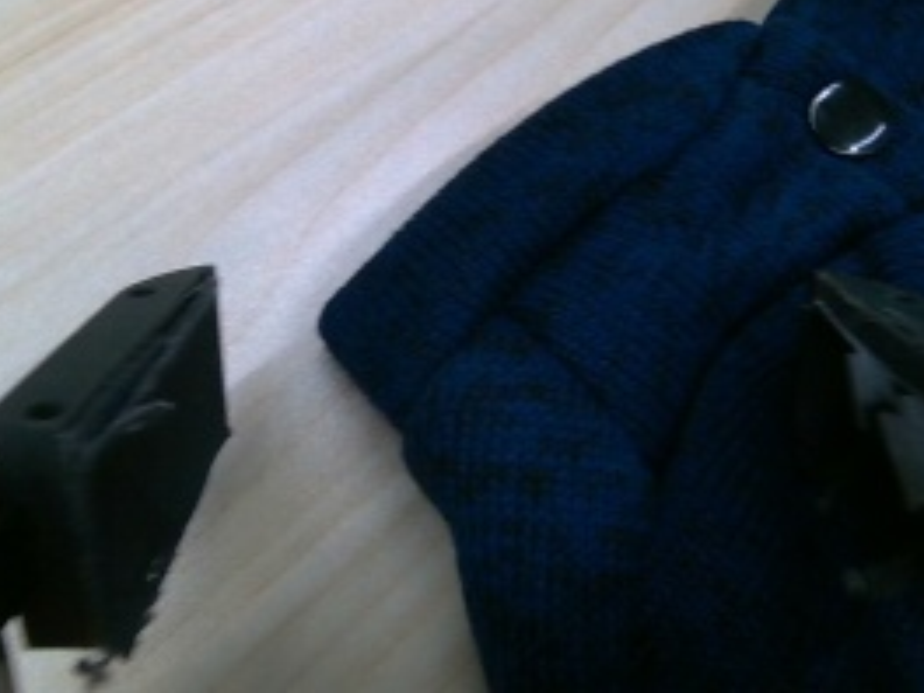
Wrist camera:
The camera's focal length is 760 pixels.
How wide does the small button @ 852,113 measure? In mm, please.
11
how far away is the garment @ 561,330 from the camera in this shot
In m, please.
0.086
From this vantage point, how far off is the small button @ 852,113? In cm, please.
10.1
